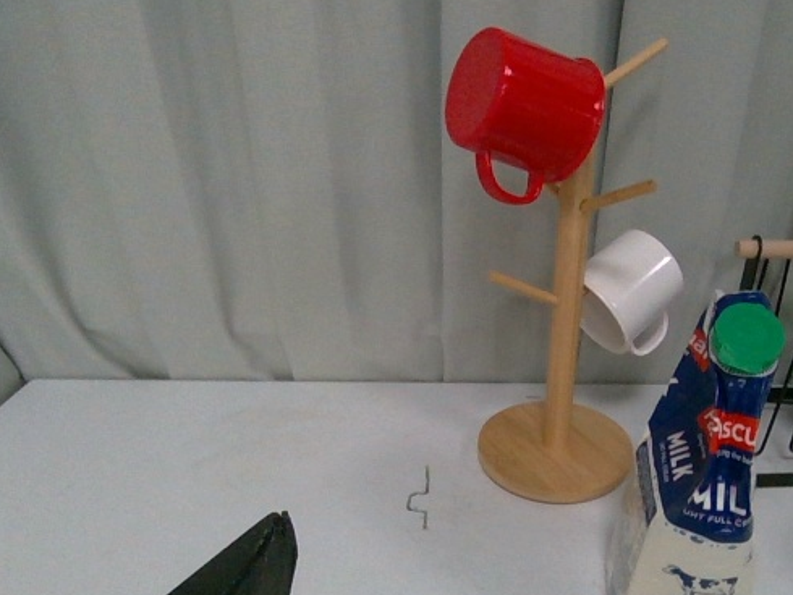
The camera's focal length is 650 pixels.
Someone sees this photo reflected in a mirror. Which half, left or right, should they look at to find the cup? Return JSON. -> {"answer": "left"}
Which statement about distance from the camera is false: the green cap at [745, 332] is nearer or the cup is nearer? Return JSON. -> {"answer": "the cup is nearer"}
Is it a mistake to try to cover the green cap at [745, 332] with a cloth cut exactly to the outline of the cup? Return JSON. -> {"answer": "no"}
